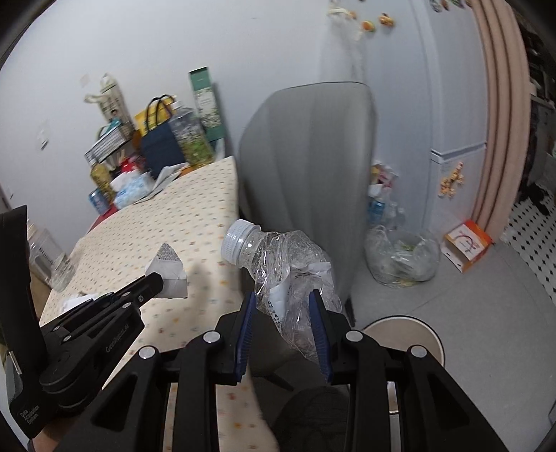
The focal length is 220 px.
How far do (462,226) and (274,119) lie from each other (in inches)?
44.31

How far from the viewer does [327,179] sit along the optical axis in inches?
20.12

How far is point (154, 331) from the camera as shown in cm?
22.1

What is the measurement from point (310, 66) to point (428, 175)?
0.749 meters

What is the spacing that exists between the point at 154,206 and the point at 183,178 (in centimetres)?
11.9

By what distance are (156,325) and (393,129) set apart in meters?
1.093

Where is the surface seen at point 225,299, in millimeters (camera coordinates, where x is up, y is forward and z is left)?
(-89, 251, 64)

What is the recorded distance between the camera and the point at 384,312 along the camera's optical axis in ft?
2.765

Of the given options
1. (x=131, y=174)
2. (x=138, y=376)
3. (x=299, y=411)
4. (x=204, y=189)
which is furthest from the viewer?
(x=131, y=174)

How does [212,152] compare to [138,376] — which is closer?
[138,376]

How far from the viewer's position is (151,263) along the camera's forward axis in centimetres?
19.0

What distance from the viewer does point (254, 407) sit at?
0.561 feet

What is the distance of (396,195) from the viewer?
1.044m

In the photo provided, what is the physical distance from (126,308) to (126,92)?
3.803 feet

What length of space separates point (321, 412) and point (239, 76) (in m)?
1.187

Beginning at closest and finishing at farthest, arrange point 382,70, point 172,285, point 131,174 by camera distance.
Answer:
point 172,285, point 131,174, point 382,70

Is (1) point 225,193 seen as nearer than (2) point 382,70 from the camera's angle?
Yes

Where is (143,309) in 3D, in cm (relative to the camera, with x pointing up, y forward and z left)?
(-11.6, 25.4, 19.4)

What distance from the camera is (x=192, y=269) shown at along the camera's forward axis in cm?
29.1

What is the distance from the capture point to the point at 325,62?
0.839 m

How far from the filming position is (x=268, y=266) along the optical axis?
0.131 m

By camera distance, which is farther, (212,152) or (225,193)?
(212,152)

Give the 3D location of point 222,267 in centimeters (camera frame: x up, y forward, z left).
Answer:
(-5.6, 28.9, 7.6)
